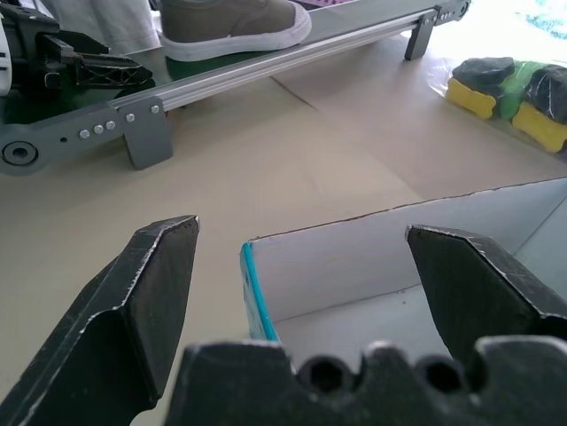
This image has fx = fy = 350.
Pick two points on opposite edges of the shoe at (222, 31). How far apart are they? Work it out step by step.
Physical span ~ 16.3 cm
Endpoints: (163, 31), (309, 31)
Span in pixels = 309 - 163 = 146 px
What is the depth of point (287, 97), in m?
0.46
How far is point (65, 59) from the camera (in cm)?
25.8
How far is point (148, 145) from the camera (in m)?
0.33
